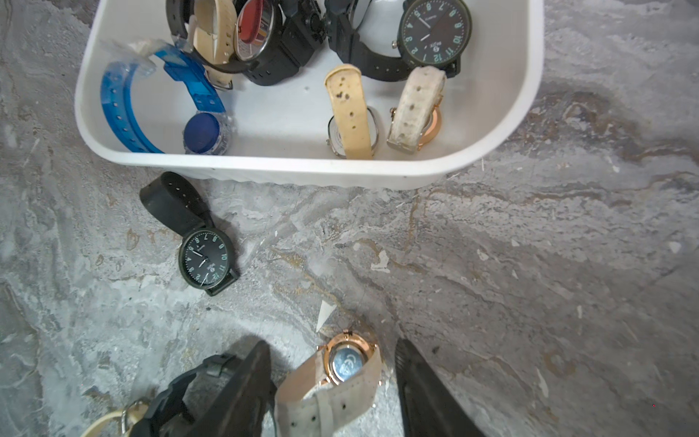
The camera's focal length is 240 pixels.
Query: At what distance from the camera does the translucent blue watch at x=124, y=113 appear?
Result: 13.6 cm
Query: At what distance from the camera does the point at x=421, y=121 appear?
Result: 12.6 cm
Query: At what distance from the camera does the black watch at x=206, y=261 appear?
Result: 17.8 cm
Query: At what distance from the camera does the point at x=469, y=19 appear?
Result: 13.5 cm
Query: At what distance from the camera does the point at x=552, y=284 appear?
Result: 14.1 cm
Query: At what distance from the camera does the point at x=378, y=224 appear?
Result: 16.6 cm
